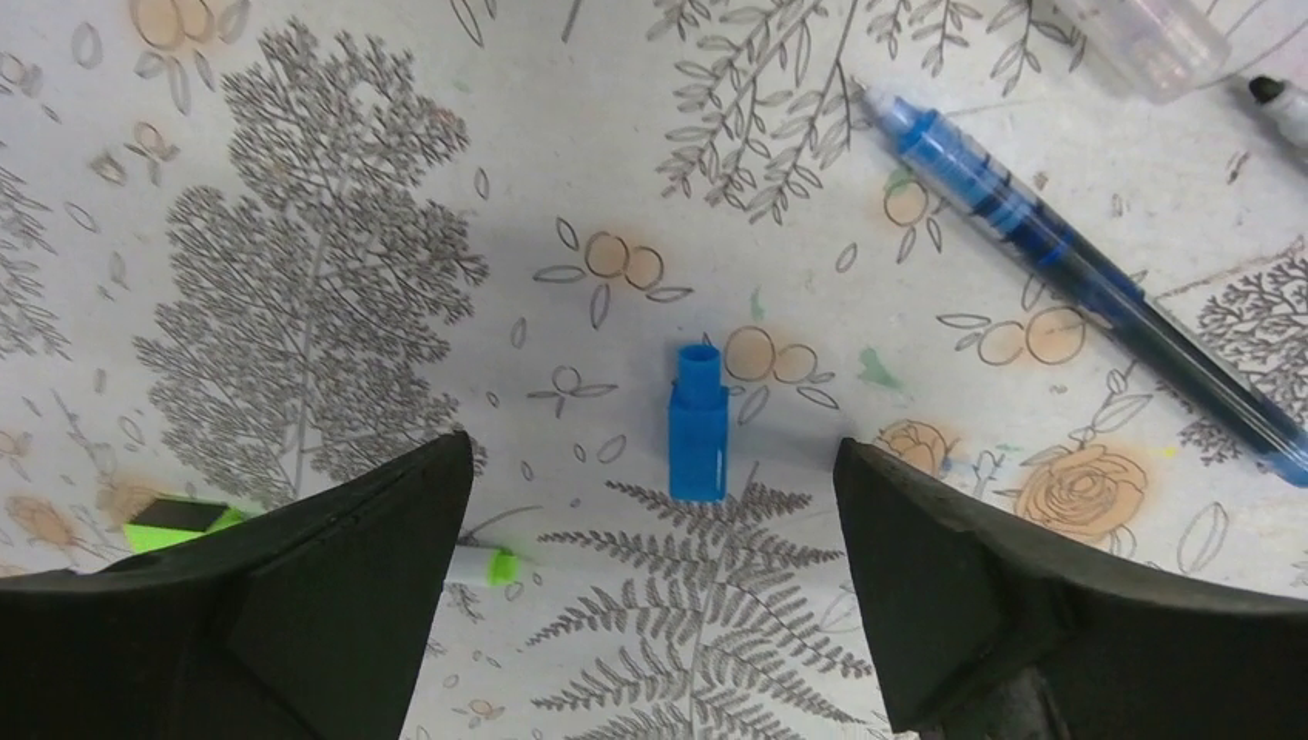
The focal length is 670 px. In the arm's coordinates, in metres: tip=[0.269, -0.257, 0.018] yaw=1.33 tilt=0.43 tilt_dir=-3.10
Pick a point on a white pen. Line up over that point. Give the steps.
White pen: pixel (1273, 99)
Spot straight below the gripper: (652, 441)
Gap right in the image ≈ 0.100 m
Gap up in the image ≈ 0.077 m
Image right, in the arm's axes = (cos(yaw), sin(yaw)) = (cos(1.33), sin(1.33)) = (0.238, 0.971)
Image up, in the arm's axes = (-sin(yaw), cos(yaw)) = (-0.971, 0.238)
Move = gap right × image right + gap up × image up = 0.100 × (0.238, 0.971) + 0.077 × (-0.971, 0.238) = (-0.051, 0.115) m
Target = tip + move = (0.269, -0.257) + (-0.051, 0.115) = (0.218, -0.142) m
Length of the move = √((-0.051)² + 0.115²) = 0.126 m
Lined up already (within 0.02 m)? 0.126 ≥ 0.02, so no
